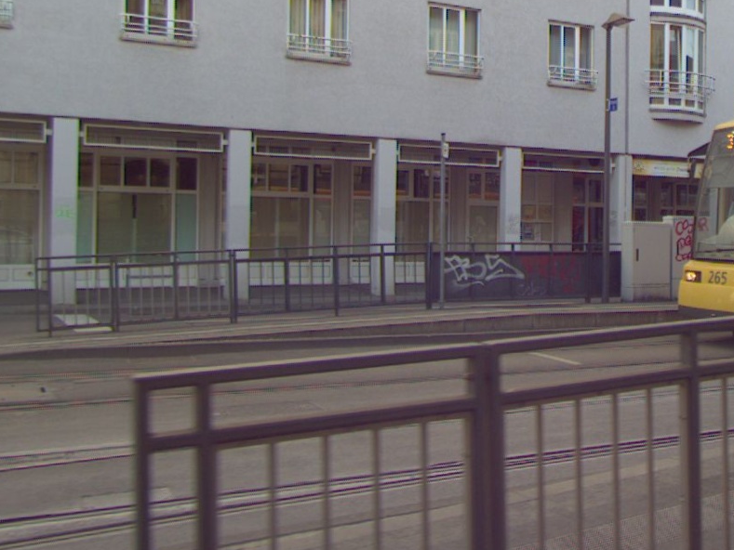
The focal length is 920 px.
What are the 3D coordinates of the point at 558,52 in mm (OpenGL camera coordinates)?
(4909, 5479, -22809)

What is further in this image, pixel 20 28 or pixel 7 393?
pixel 20 28

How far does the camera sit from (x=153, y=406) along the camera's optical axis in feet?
29.0

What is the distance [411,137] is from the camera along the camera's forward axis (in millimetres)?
21067

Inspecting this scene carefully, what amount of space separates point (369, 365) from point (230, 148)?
9.78 metres

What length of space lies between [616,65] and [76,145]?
43.0ft

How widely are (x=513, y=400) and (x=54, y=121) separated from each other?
12.8 meters

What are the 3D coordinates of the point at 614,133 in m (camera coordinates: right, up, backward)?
(6.45, 3.55, -23.09)

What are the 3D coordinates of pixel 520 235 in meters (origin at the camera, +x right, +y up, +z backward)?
(4.38, 1.08, -25.77)

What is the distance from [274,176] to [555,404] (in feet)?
51.7

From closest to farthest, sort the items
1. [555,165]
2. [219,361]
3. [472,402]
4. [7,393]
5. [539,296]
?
[472,402] → [7,393] → [219,361] → [539,296] → [555,165]

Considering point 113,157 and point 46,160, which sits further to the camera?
point 113,157

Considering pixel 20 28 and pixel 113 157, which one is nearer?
pixel 20 28

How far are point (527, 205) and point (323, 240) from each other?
611 centimetres

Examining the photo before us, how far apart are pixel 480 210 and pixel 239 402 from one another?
17174mm

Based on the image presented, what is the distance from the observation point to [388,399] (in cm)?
884

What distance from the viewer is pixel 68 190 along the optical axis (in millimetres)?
18596

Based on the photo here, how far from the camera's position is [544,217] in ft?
85.4

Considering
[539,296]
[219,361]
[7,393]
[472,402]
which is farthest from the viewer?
[539,296]

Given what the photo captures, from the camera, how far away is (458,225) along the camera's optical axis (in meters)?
24.8

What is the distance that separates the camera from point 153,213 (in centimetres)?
2228

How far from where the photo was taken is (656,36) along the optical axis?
80.1ft

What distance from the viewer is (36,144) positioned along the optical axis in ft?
69.3
